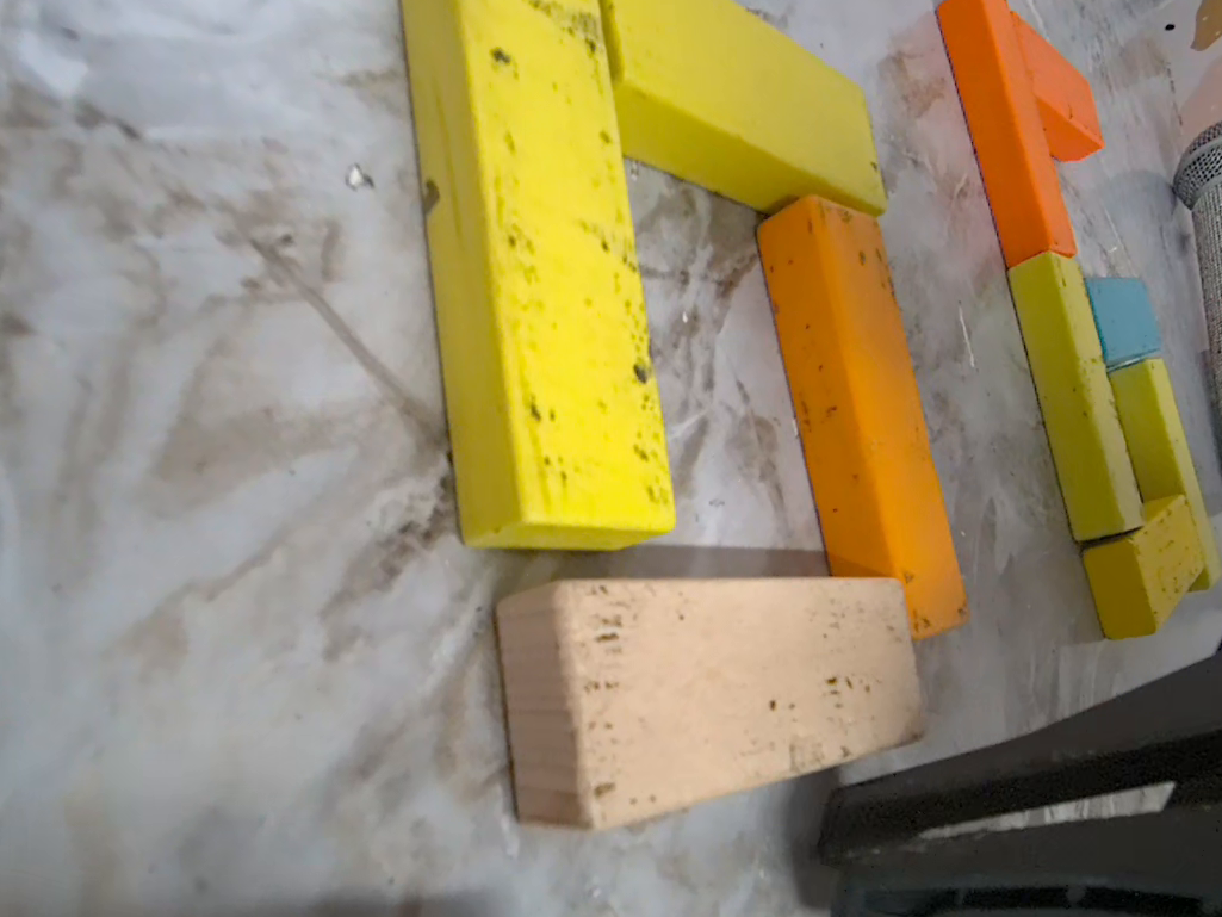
Input: Can you measure the orange block at pixel (861, 403) to the pale block at pixel (706, 689), in mm?
Output: The distance from the orange block at pixel (861, 403) to the pale block at pixel (706, 689) is 81 millimetres.
